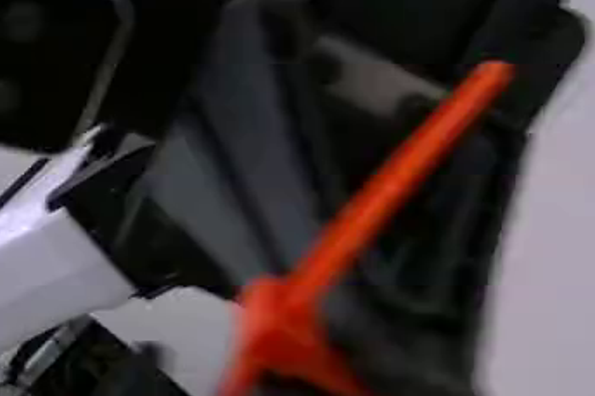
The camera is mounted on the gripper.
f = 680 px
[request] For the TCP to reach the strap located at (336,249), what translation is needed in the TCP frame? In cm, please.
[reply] right by 1.7 centimeters, then up by 1.9 centimeters, then forward by 0.3 centimeters
